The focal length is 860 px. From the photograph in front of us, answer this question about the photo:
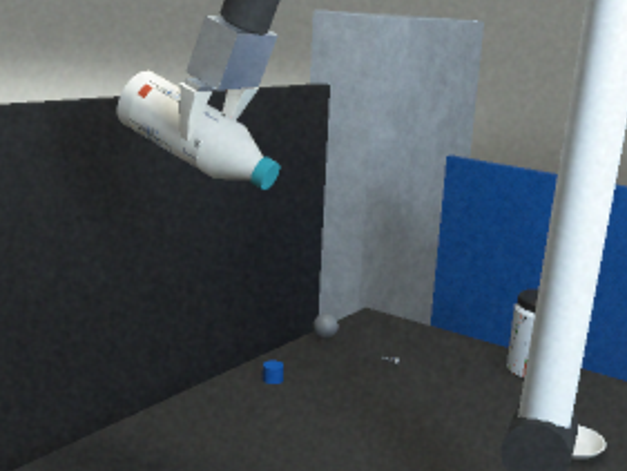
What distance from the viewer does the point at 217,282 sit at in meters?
1.363

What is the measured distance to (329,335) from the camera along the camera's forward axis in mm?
1366

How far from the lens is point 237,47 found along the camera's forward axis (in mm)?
819

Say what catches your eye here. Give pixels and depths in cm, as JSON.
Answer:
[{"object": "bottle", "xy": [208, 137], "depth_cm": 85.5}]

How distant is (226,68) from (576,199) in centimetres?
34.1

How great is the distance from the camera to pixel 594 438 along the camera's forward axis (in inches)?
41.66

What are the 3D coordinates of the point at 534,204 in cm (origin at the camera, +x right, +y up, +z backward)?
(41.7, 5.9, -160.2)

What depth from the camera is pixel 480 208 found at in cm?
167.1

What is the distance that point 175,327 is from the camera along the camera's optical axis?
130.4cm

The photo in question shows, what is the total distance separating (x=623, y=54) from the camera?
699 millimetres

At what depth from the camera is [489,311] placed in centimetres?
169.9

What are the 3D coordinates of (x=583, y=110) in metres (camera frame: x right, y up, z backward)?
(0.228, 0.106, -0.719)
